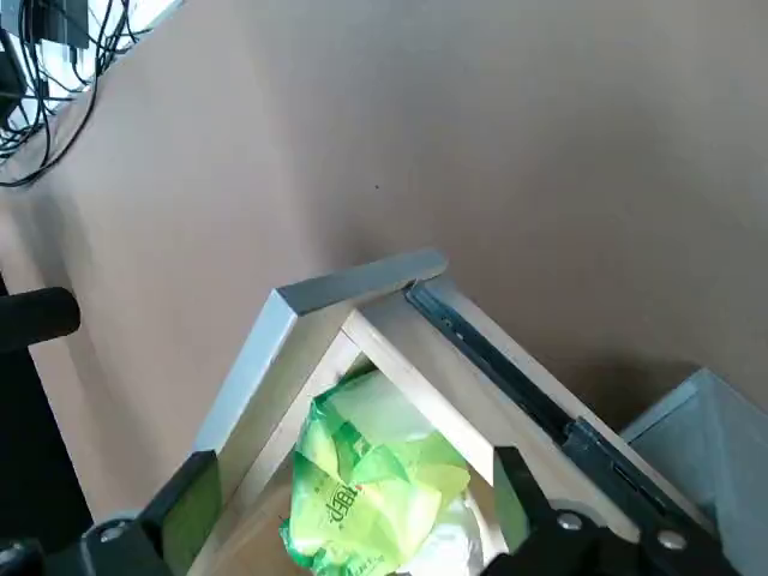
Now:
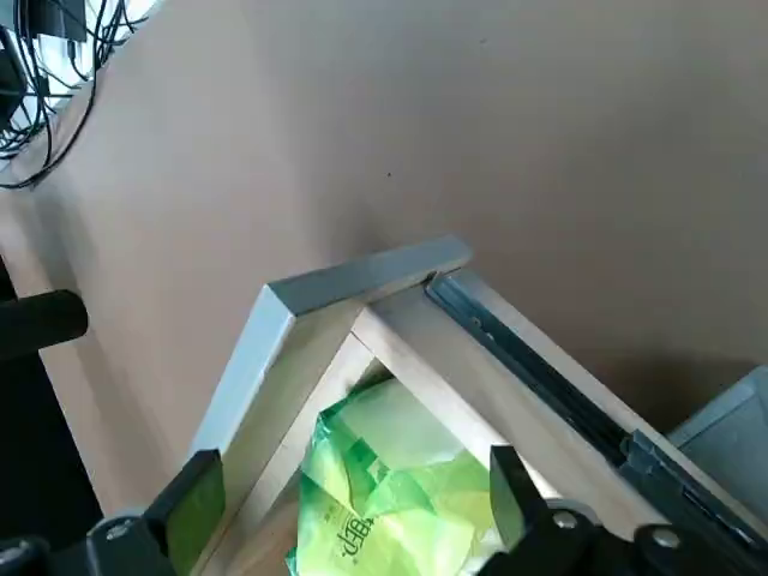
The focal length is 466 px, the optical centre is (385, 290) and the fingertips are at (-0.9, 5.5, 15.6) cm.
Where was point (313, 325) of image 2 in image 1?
[312, 324]
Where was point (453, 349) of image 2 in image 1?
[428, 347]
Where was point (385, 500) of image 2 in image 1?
[367, 471]
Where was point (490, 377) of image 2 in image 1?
[458, 371]
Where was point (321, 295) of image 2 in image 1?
[319, 298]
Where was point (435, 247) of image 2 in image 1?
[414, 258]
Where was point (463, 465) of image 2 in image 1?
[434, 442]
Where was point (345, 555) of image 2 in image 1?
[332, 521]
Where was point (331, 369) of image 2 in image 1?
[324, 361]
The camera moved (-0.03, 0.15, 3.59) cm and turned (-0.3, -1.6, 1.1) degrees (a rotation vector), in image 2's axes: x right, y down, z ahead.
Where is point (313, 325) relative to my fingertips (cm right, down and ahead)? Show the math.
Same point in image 1: (312, 324)
Lens distortion: small
Corrected for the turn = (312, 324) rotated by (0.3, 1.6, -1.1) degrees = (326, 323)
Disparity in x = 326 − 313 = 13 px
Pixels from centre = 326 − 385 = -59 px
Depth = (focal length × move right − pixels from centre × move ahead) ÷ disparity = (466 × (-0.03) − (-59) × 3.59) ÷ 13 = (-13.98 − (-211.81)) ÷ 13 = 197.83 ÷ 13 = 15.2 cm
Right of the camera = (x − centre x) × depth ÷ focal length = (313 − 385) × 15.2 ÷ 466 = -2.3 cm
Down from the camera = (y − centre y) × depth ÷ focal length = (325 − 290) × 15.2 ÷ 466 = 1.1 cm
Offset = (right, down, depth) − fingertips = (-2.3, 1.1, 15.2) − (-0.9, 5.5, 15.6) = (-1.4, -4.4, -0.4) cm
Between the fingers? no
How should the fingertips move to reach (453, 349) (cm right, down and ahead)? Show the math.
Same point in image 1: (428, 347)
Lens distortion: small
Corrected for the turn = (428, 347) rotated by (0.3, 1.6, -1.1) degrees = (442, 344)
Disparity in x = 442 − 453 = -11 px
Pixels from centre = 442 − 385 = 57 px
Depth = (focal length × move right − pixels from centre × move ahead) ÷ disparity = (466 × (-0.03) − 57 × 3.59) ÷ (-11) = (-13.98 − 204.63) ÷ (-11) = -218.61 ÷ (-11) = 19.9 cm
Right of the camera = (x − centre x) × depth ÷ focal length = (453 − 385) × 19.9 ÷ 466 = 2.9 cm
Down from the camera = (y − centre y) × depth ÷ focal length = (349 − 290) × 19.9 ÷ 466 = 2.5 cm
Offset = (right, down, depth) − fingertips = (2.9, 2.5, 19.9) − (-0.9, 5.5, 15.6) = (3.8, -3.0, 4.3) cm
Between the fingers? no
